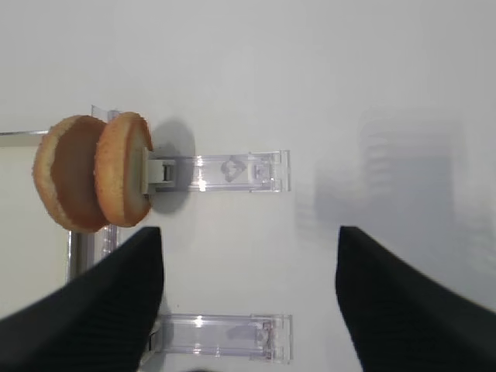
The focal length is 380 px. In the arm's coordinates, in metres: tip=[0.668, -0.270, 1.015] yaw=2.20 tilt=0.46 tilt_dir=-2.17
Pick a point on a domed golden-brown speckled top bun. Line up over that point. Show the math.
Domed golden-brown speckled top bun: at (64, 160)
Going straight down, the gripper lands at: (288, 214)
Gap right in the image ~ -0.155 m
Gap up in the image ~ 0.041 m
Image right, in the arm's axes = (cos(yaw), sin(yaw)) = (cos(2.20), sin(2.20)) = (-0.589, 0.808)
Image up, in the arm's axes = (-sin(yaw), cos(yaw)) = (-0.808, -0.589)
Move = gap right * image right + gap up * image up = -0.155 * (-0.589, 0.808) + 0.041 * (-0.808, -0.589) = (0.058, -0.149) m
New position = tip + move = (0.668, -0.270) + (0.058, -0.149) = (0.726, -0.419) m
Distance to move = sqrt(0.058**2 + (-0.149)**2) = 0.160 m
Lined up to begin with (within 0.02 m)? 0.160 >= 0.02, so no
